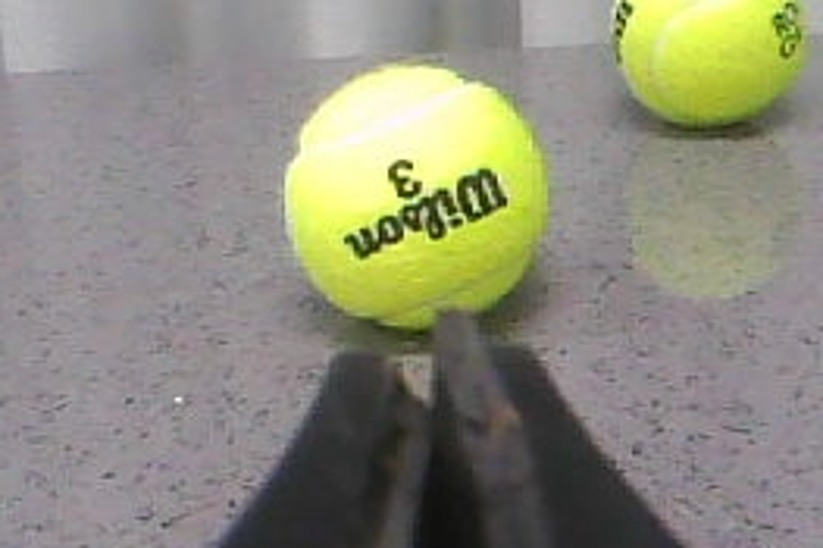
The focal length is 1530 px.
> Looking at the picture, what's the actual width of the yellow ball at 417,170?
Probably around 6.6 centimeters.
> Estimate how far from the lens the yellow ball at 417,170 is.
Its depth is about 37.2 centimeters.
